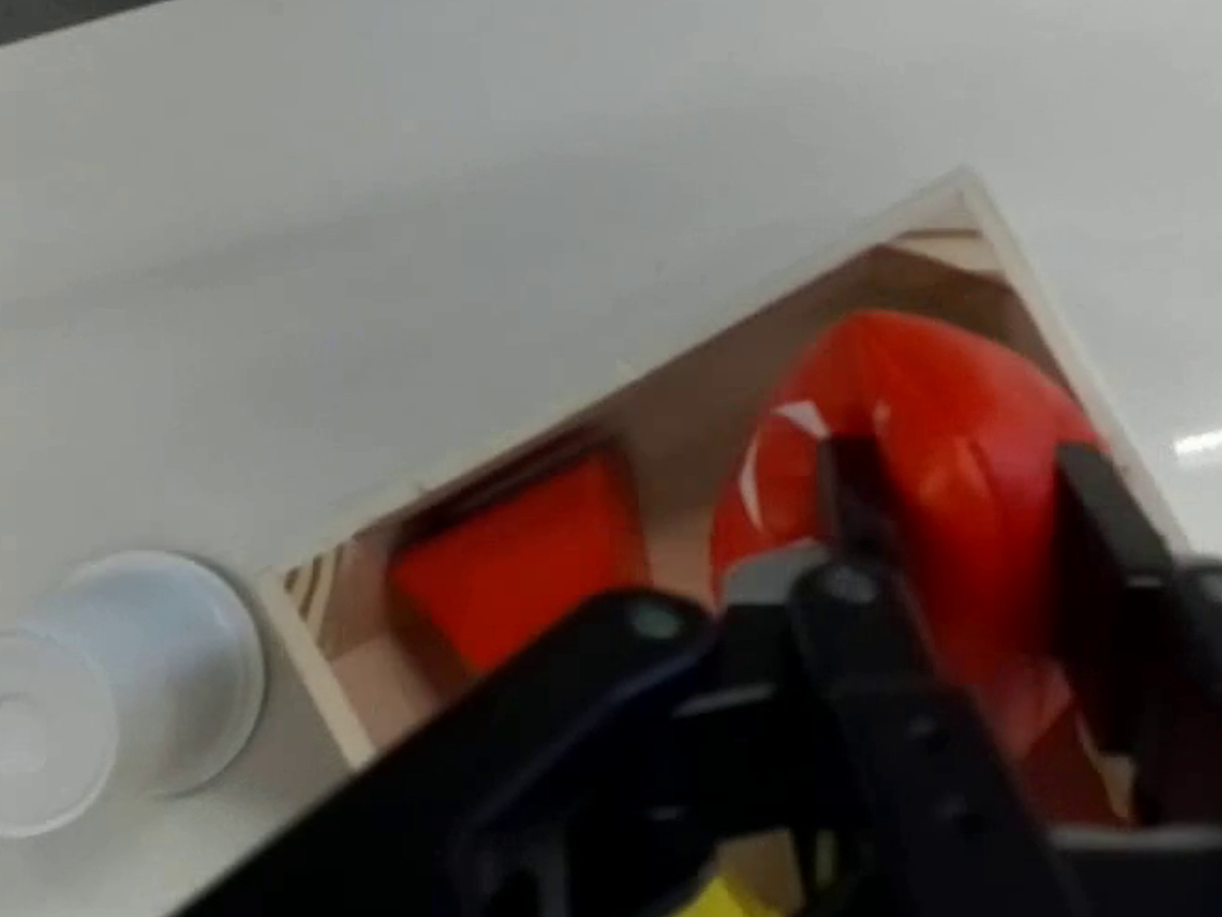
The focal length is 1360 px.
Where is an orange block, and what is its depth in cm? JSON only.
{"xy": [513, 564], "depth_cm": 22.9}
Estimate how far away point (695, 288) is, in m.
0.27
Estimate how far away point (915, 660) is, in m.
0.11
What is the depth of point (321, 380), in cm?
27.9
